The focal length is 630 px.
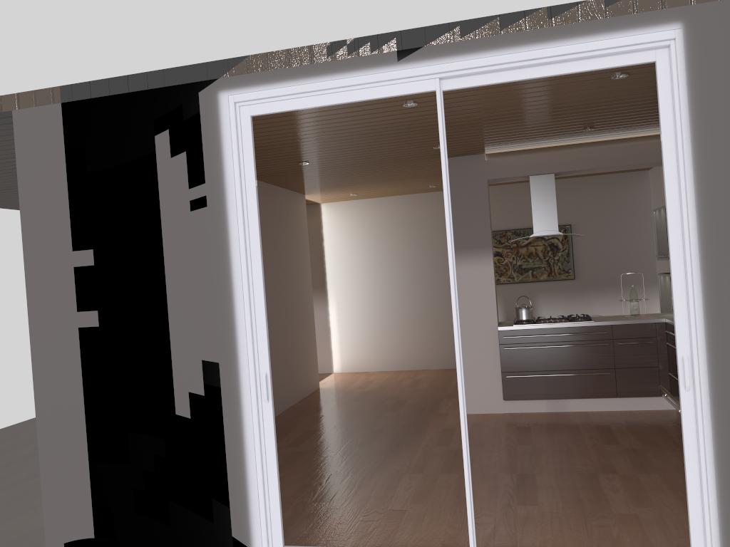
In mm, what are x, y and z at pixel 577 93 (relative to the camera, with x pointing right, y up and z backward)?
(1479, 1251, -4393)

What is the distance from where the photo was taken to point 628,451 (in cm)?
499

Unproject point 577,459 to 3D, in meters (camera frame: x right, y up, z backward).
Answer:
(1.65, -1.44, -4.91)

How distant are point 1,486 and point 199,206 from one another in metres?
3.52

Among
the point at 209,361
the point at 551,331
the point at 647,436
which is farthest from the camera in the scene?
the point at 551,331

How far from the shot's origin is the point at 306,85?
338 centimetres

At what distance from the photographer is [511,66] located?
3.15 meters

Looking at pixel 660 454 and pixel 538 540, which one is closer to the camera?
pixel 538 540

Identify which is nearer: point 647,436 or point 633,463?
point 633,463

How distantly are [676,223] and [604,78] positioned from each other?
146cm

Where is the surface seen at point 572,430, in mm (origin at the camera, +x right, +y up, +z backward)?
(1873, -1422, -5719)

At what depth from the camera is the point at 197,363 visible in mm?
3550

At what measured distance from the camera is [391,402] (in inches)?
295

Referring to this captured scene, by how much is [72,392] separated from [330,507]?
5.96 feet

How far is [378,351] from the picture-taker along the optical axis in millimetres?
9861

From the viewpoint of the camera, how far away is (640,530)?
3.57 meters

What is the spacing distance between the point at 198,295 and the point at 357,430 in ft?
10.6

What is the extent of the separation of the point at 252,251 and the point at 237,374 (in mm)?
684

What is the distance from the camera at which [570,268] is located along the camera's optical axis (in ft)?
30.1

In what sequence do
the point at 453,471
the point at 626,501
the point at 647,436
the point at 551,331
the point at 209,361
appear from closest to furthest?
the point at 209,361 < the point at 626,501 < the point at 453,471 < the point at 647,436 < the point at 551,331

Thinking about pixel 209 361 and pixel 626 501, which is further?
pixel 626 501

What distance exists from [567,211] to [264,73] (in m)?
6.73

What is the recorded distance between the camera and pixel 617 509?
3.89 meters
